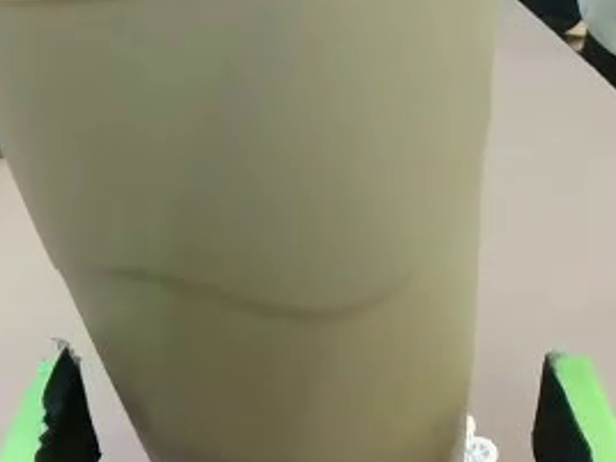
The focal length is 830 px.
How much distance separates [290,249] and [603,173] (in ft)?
0.835

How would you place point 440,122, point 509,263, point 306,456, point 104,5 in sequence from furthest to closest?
point 509,263 → point 306,456 → point 440,122 → point 104,5

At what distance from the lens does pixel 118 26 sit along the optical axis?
0.087 metres

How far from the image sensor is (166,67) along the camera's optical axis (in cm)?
9.0

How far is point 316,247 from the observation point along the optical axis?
108 millimetres

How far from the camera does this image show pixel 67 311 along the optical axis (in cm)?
30.1

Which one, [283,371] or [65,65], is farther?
[283,371]

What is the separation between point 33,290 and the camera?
0.314 metres

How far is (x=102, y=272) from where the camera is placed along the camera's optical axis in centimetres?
11.5

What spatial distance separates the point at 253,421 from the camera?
0.421 ft

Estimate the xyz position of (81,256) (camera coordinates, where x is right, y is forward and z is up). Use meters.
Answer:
(-0.032, 0.115, -0.004)

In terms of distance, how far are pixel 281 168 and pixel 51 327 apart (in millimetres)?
219

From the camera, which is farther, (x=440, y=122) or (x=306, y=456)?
(x=306, y=456)

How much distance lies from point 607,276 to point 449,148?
0.187 metres

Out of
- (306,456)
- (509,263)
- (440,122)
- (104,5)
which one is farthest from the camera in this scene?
(509,263)

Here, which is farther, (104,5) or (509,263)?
(509,263)

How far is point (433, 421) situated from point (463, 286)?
2.8 centimetres

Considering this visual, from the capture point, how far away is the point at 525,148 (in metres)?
0.351

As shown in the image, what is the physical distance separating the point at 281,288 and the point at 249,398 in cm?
2.3

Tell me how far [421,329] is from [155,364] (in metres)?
0.041

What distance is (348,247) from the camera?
0.358 feet

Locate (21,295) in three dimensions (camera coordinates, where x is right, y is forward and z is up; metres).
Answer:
(-0.112, 0.314, -0.027)

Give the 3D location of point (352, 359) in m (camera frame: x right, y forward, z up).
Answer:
(0.007, 0.123, -0.019)
